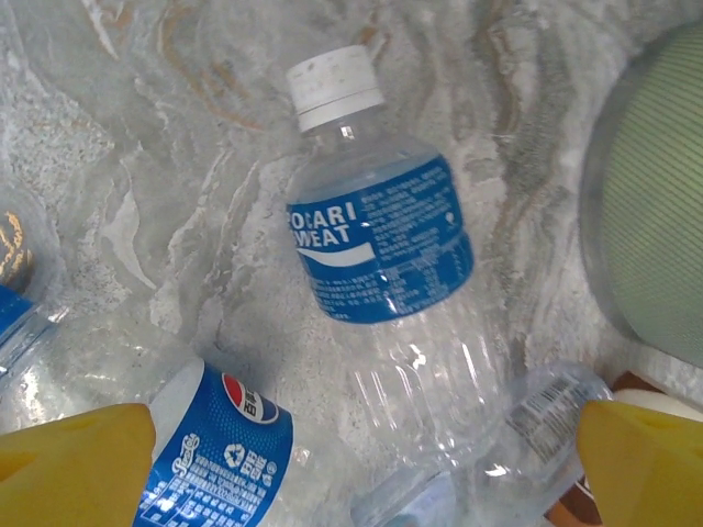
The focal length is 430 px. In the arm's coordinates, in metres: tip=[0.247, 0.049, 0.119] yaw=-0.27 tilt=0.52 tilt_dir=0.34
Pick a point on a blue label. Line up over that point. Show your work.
Blue label: pixel (385, 247)
Spot straight below the gripper: (259, 309)
Gap right in the image ≈ 0.027 m
Gap up in the image ≈ 0.032 m
Image right, in the arm's axes = (cos(yaw), sin(yaw)) = (cos(-0.27), sin(-0.27)) = (0.964, -0.267)
Image up, in the arm's axes = (-sin(yaw), cos(yaw)) = (0.267, 0.964)
Move = gap right × image right + gap up × image up = 0.027 × (0.964, -0.267) + 0.032 × (0.267, 0.964) = (0.035, 0.024) m
Target = tip + move = (0.247, 0.049) + (0.035, 0.024) = (0.282, 0.073) m
Distance to move = √(0.035² + 0.024²) = 0.042 m
Already lined up (within 0.02 m)? 0.042 ≥ 0.02, so no
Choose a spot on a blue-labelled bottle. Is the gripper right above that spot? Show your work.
Blue-labelled bottle: pixel (377, 219)
Spot straight below the gripper: (259, 309)
Gap right in the image ≈ 0.025 m
Gap up in the image ≈ 0.042 m
Image right, in the arm's axes = (cos(yaw), sin(yaw)) = (cos(-0.27), sin(-0.27)) = (0.964, -0.267)
Image up, in the arm's axes = (-sin(yaw), cos(yaw)) = (0.267, 0.964)
Move = gap right × image right + gap up × image up = 0.025 × (0.964, -0.267) + 0.042 × (0.267, 0.964) = (0.035, 0.034) m
Target = tip + move = (0.247, 0.049) + (0.035, 0.034) = (0.282, 0.083) m
Distance to move = √(0.035² + 0.034²) = 0.049 m
Lined up (within 0.02 m)? 0.049 ≥ 0.02, so no
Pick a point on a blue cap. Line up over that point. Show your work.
Blue cap: pixel (13, 306)
Spot straight below the gripper: (259, 309)
Gap right in the image ≈ -0.079 m
Gap up in the image ≈ 0.016 m
Image right, in the arm's axes = (cos(yaw), sin(yaw)) = (cos(-0.27), sin(-0.27)) = (0.964, -0.267)
Image up, in the arm's axes = (-sin(yaw), cos(yaw)) = (0.267, 0.964)
Move = gap right × image right + gap up × image up = -0.079 × (0.964, -0.267) + 0.016 × (0.267, 0.964) = (-0.072, 0.037) m
Target = tip + move = (0.247, 0.049) + (-0.072, 0.037) = (0.175, 0.086) m
Distance to move = √((-0.072)² + 0.037²) = 0.081 m
Already lined up (within 0.02 m)? 0.081 ≥ 0.02, so no
